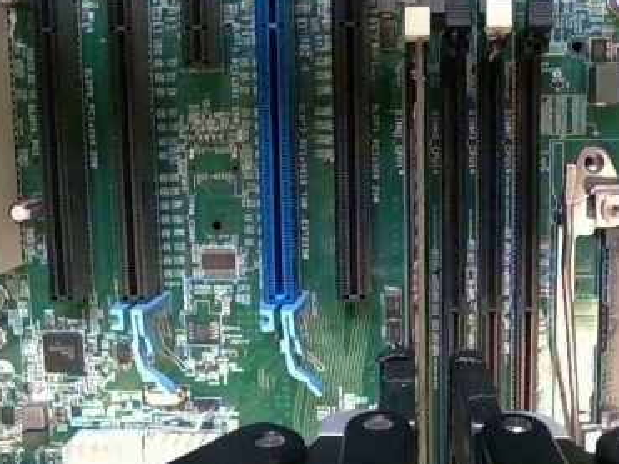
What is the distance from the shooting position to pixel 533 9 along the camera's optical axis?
0.505ft

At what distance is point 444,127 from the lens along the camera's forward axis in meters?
0.18

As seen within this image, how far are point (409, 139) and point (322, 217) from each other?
3.3cm

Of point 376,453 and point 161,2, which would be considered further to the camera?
point 161,2

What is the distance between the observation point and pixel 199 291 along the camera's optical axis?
0.20 m

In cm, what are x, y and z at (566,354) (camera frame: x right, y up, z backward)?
(7.3, -3.5, -18.5)

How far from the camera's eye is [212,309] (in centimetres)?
19.7

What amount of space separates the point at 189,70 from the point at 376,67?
0.172 ft

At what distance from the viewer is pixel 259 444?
103 mm

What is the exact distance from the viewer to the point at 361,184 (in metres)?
0.18

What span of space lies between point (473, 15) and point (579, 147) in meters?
0.05

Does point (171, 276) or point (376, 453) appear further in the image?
point (171, 276)

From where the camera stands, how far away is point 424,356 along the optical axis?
18.8 centimetres

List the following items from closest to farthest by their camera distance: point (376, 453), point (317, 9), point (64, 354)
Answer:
point (376, 453)
point (317, 9)
point (64, 354)

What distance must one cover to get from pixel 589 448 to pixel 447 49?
0.390 ft

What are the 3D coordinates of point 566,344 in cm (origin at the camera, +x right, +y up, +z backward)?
(7.3, -3.2, -18.4)

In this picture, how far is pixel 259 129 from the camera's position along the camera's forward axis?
181 mm

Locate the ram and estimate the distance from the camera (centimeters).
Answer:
[421,202], 18.2 centimeters
